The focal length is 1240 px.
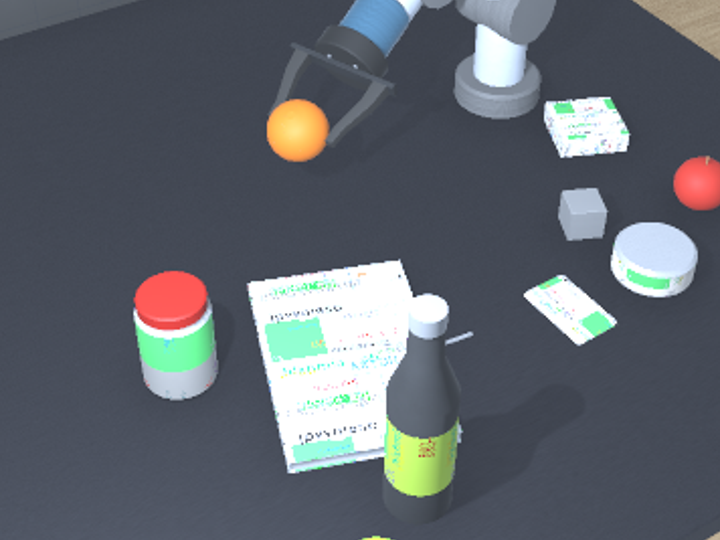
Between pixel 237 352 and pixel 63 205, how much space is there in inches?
11.93

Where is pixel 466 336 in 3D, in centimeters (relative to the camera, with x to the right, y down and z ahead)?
(10.5, 6.6, 122.5)

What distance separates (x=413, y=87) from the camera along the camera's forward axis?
1538mm

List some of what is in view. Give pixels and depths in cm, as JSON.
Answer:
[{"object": "card", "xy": [571, 310], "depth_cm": 125.5}, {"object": "box", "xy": [585, 126], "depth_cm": 143.8}]

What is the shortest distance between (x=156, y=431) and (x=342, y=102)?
0.541 metres

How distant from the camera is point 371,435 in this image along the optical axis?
112.0 centimetres

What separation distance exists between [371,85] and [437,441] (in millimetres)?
450

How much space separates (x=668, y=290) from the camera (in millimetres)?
1259

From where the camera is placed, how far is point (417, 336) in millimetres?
936

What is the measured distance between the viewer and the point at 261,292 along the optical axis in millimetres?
1252

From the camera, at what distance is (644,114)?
1.501 metres

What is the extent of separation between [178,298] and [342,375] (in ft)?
0.571

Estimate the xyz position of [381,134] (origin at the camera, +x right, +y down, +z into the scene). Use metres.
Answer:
(0.025, -0.161, 1.468)

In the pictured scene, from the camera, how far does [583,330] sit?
1.234 meters

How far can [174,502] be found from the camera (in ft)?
3.558
